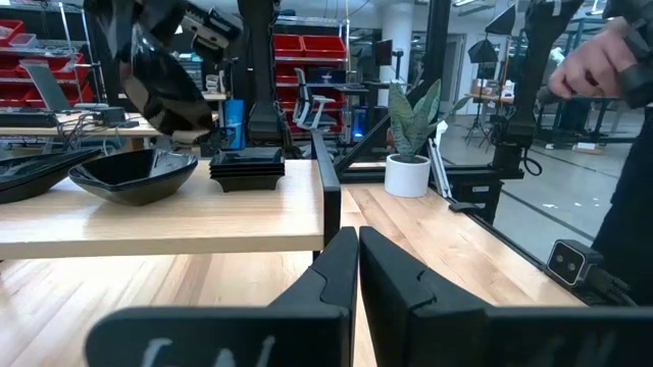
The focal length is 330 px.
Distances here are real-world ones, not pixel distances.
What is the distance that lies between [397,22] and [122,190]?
4272 mm

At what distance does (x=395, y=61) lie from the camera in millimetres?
3553

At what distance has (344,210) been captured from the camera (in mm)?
632

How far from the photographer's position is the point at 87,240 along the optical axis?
0.20 metres

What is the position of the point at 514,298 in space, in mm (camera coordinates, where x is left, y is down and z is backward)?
(-224, 134, -396)

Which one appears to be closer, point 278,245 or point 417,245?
point 278,245

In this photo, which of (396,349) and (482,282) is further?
(482,282)

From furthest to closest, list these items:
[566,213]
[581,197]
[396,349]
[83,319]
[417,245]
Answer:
[581,197] > [566,213] > [417,245] > [83,319] > [396,349]

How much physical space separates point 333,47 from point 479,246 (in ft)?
11.20

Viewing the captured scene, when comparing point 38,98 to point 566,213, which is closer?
point 566,213

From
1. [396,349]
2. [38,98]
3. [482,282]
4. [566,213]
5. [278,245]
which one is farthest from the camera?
[38,98]

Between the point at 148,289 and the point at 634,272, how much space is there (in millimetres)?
582

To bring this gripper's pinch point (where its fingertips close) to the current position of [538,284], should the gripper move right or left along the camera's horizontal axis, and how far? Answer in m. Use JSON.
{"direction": "right", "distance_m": 0.257}

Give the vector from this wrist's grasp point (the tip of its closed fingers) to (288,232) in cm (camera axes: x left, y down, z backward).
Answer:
(3.8, 1.2, -11.8)

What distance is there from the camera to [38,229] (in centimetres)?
22.0

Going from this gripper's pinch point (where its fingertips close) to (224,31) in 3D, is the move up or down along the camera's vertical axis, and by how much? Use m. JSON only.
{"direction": "up", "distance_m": 0.180}

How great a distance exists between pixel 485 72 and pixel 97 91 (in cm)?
435.0

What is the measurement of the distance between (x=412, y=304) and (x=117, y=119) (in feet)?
7.13

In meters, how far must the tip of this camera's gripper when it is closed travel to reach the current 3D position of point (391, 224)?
0.48

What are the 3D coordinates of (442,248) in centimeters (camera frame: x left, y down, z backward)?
(-17.3, 9.4, -50.6)

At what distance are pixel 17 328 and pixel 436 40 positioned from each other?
82.9 centimetres

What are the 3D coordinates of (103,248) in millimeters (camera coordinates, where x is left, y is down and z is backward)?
(143, 39, -207)

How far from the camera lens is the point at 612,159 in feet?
13.66

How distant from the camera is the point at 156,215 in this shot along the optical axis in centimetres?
23.1

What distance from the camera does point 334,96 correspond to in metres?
3.55

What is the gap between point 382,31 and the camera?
3947 millimetres

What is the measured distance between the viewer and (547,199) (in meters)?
2.82
